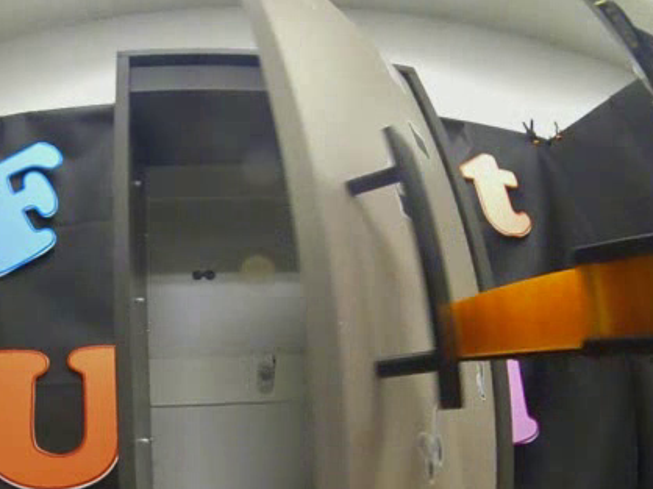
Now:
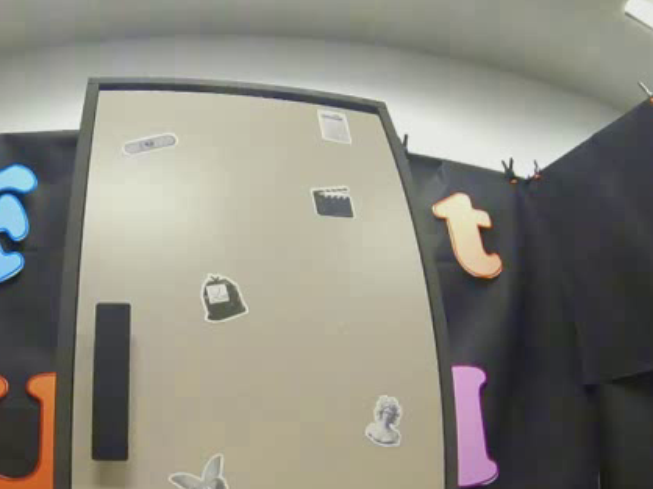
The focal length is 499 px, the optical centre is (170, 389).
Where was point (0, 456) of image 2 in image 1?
[46, 433]
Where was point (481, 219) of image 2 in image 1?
[507, 179]
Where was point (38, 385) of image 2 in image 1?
[79, 359]
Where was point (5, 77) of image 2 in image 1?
[16, 59]
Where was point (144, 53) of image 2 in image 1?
[155, 27]
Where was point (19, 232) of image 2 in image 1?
[49, 208]
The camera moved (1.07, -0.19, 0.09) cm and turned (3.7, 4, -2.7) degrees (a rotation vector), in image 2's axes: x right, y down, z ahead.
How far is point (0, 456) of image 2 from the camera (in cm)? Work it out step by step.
Match in image 1: (46, 433)
Lens distortion: too large to triangulate
Estimated depth ≈ 84.4 cm
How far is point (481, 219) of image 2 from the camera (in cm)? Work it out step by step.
Match in image 1: (507, 179)
Lens distortion: too large to triangulate
Estimated depth ≈ 101.9 cm
